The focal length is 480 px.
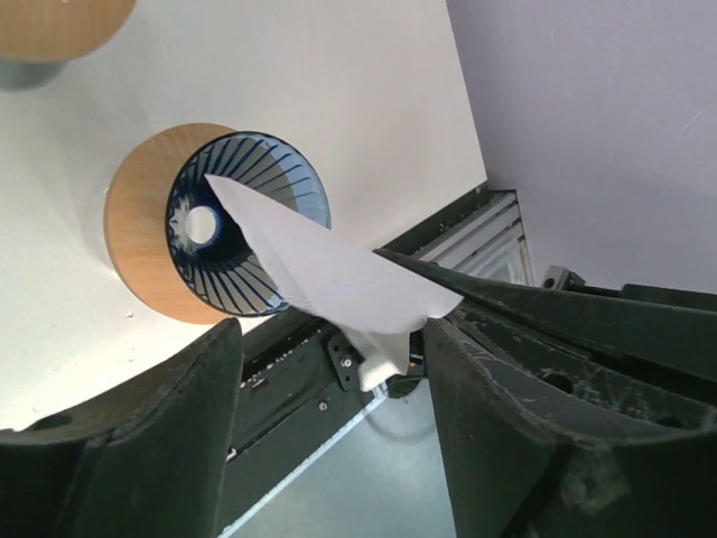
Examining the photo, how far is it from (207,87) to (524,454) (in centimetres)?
42.9

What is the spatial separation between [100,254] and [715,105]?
0.64 meters

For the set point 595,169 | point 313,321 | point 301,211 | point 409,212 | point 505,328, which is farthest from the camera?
point 595,169

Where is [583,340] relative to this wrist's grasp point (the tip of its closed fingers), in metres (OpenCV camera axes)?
(0.083, 0.006, 0.015)

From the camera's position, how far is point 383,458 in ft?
1.97

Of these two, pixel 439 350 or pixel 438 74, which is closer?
pixel 439 350

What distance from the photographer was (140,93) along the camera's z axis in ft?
1.27

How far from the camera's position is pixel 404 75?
22.93 inches

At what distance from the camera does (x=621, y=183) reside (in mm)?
642

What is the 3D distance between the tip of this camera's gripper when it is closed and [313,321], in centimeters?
38.1

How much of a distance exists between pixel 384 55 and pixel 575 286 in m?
0.42

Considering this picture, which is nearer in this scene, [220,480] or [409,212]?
[220,480]

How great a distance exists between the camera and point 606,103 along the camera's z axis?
60.8 centimetres

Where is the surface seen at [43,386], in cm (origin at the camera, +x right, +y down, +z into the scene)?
(-24.0, 8.9, 35.3)

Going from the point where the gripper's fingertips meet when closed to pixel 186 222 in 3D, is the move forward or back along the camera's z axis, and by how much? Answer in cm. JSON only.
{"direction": "forward", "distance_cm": 14.5}

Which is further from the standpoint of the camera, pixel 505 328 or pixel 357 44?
pixel 357 44

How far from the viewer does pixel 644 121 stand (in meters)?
0.59

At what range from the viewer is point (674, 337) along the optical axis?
5.98 inches

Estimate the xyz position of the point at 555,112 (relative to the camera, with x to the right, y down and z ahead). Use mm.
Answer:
(264, -210, 657)

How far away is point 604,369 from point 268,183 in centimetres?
19.6

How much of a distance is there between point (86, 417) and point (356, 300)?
0.10 metres

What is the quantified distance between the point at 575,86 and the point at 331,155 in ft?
1.12

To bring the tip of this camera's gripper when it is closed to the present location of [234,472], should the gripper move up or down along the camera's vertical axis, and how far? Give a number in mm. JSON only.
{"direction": "down", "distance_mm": 179}

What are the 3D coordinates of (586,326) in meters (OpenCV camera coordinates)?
(0.077, 0.019, 0.165)

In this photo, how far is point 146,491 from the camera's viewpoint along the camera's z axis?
0.247 feet

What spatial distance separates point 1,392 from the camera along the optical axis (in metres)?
0.34

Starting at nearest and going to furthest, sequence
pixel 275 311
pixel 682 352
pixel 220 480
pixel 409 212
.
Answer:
pixel 220 480
pixel 682 352
pixel 275 311
pixel 409 212
